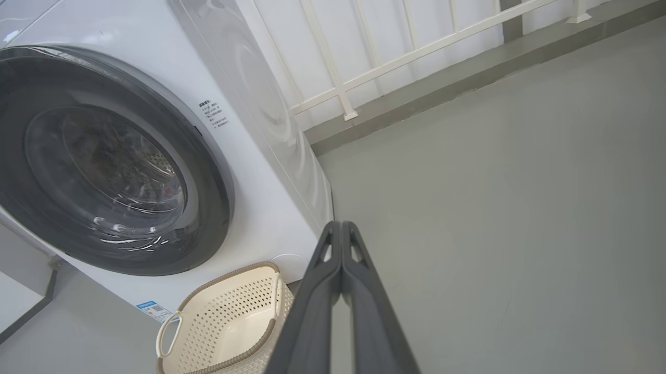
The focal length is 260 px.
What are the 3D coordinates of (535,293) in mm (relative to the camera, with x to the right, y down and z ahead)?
(346, 185, 424)

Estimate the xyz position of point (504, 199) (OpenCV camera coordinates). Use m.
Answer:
(0.413, 0.036, 0.607)

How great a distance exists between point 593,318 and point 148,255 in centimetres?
80.8

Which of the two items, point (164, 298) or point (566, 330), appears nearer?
point (566, 330)

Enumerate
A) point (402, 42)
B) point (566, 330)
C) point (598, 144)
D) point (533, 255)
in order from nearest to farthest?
point (566, 330) → point (533, 255) → point (598, 144) → point (402, 42)

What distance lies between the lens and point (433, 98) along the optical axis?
1.18 metres

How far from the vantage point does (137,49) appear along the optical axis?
1.164 ft

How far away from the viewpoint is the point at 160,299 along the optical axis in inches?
26.44

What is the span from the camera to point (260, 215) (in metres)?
0.53

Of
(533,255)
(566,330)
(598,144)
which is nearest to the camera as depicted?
(566,330)

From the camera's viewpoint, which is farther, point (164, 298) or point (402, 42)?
point (402, 42)

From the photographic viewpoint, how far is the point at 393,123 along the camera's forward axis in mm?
1230

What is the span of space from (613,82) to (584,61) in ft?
0.80

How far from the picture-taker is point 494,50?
125.2 cm

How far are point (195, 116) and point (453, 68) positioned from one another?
1281mm

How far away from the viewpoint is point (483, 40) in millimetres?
1258

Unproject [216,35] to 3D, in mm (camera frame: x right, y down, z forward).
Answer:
(-202, -263, 442)

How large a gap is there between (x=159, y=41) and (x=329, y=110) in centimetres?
103.0

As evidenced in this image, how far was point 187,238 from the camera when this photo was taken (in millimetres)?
516

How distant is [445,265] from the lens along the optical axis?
1.767 ft

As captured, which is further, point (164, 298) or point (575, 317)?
point (164, 298)

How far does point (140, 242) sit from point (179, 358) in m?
0.26

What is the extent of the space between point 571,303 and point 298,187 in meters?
0.52
